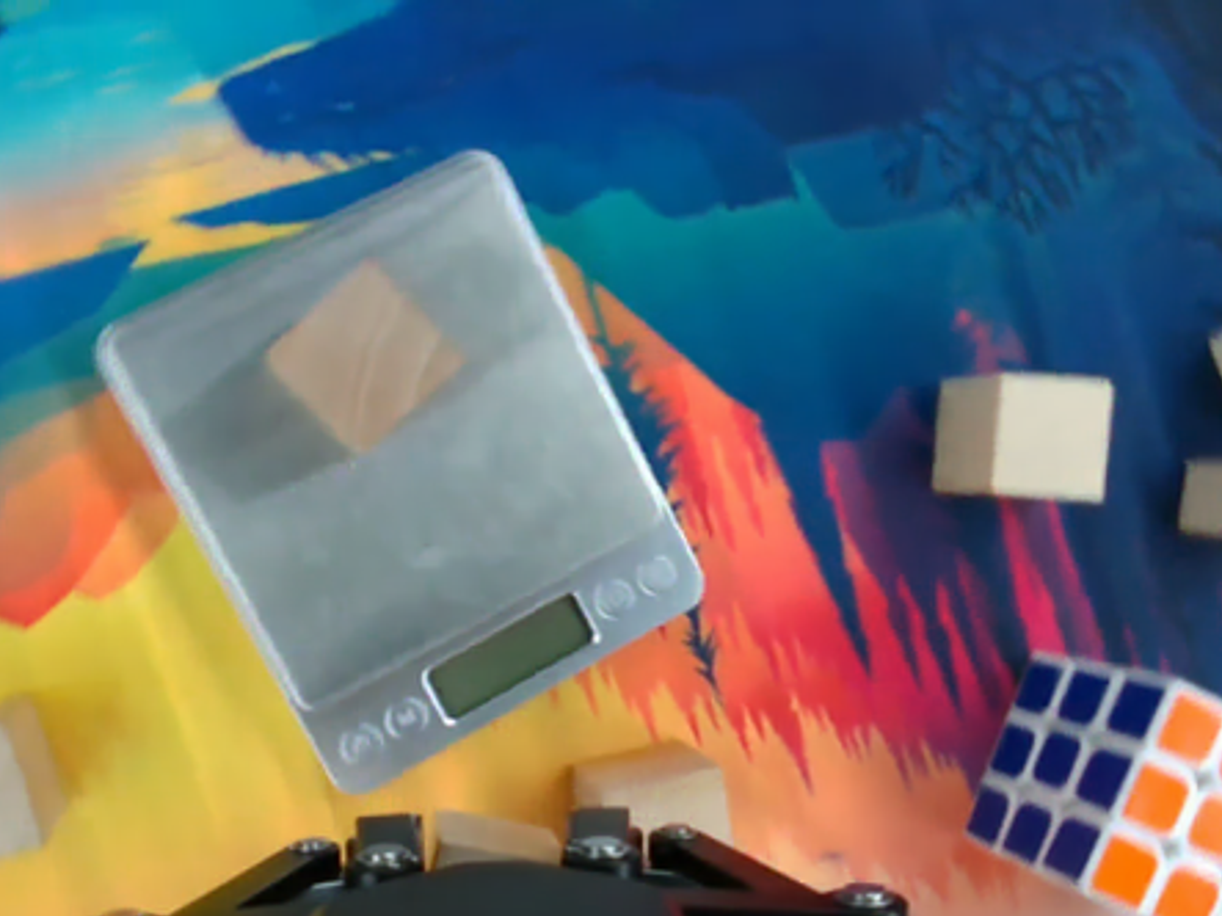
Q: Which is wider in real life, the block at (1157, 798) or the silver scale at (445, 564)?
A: The silver scale.
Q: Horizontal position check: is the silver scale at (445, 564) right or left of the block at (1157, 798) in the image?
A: Left.
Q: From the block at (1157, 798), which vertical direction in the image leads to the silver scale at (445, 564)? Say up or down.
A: Up.
